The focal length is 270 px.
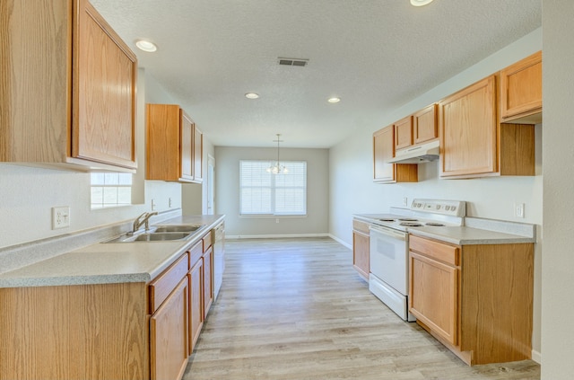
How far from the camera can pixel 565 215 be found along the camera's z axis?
76 centimetres

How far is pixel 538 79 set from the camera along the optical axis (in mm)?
1704

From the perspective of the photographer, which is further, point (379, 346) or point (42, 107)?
point (379, 346)

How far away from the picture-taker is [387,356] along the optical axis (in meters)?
2.10

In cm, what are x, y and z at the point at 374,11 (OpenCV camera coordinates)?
(58, -118, 177)

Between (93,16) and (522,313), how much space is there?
3.29m

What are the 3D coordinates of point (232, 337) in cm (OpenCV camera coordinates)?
(-48, 131, 237)

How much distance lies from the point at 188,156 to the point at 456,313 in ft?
9.53

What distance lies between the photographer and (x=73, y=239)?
1.58 metres

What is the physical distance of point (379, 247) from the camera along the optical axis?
3.14 meters

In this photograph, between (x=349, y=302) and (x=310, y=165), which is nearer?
(x=349, y=302)

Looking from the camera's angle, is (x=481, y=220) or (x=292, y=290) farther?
(x=292, y=290)

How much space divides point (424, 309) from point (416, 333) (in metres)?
0.26

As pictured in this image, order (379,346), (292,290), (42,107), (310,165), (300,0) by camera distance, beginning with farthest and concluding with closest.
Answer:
(310,165), (292,290), (379,346), (300,0), (42,107)

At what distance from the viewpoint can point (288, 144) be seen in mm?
6844

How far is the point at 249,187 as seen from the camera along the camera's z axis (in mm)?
7266

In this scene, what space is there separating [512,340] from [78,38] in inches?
129

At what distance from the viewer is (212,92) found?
3.21 m

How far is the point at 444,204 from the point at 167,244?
2.79 metres

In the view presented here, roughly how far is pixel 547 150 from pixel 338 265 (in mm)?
4051

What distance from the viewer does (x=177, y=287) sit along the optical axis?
1606 mm

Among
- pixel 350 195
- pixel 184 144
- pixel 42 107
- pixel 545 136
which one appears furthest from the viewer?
pixel 350 195

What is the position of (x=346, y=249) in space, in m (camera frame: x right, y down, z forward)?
(1.31, 1.30, 5.83)
